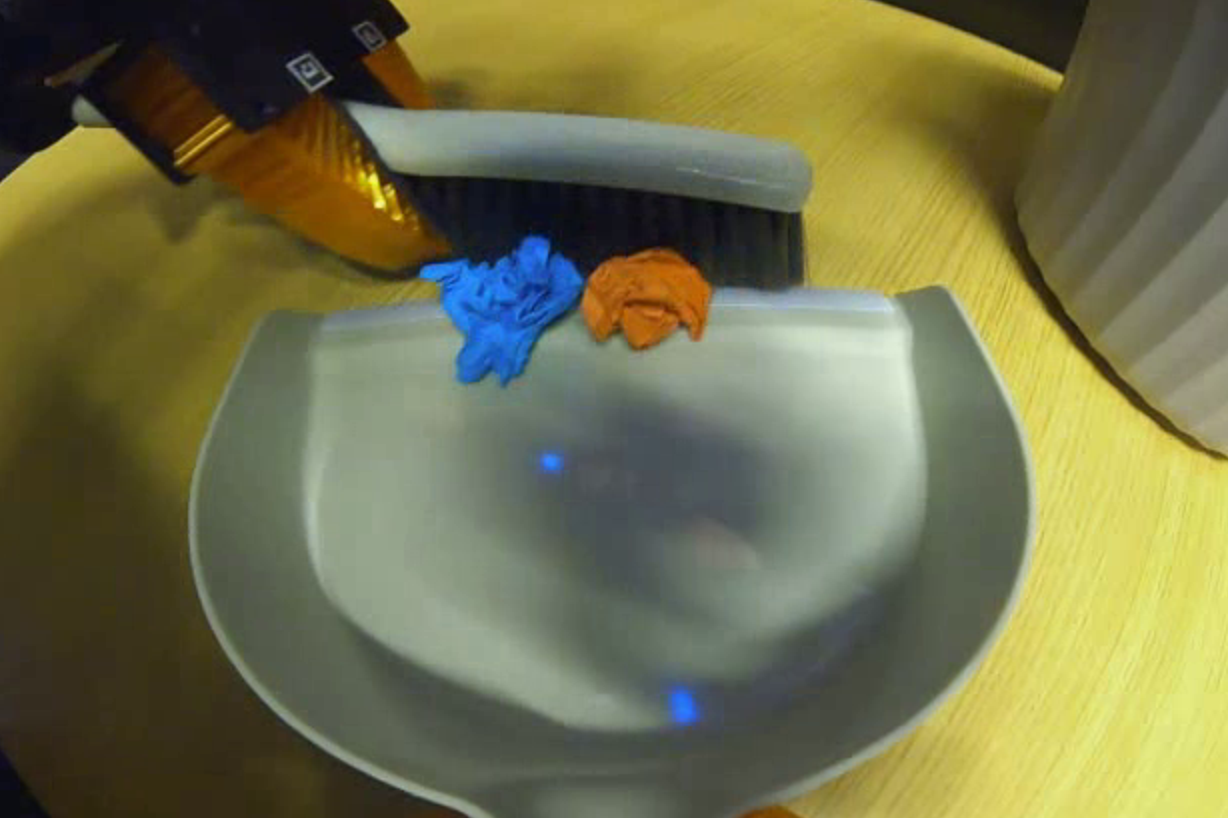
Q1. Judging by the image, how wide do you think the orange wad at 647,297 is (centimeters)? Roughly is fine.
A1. around 4 cm

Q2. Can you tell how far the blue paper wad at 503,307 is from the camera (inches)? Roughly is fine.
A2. around 7 in

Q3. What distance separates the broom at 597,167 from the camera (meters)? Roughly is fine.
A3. around 0.15 m

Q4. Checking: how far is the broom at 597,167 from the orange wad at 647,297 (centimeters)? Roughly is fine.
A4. around 4 cm

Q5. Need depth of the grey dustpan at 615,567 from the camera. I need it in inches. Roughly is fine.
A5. around 6 in

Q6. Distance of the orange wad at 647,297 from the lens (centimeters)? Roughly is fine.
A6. around 17 cm

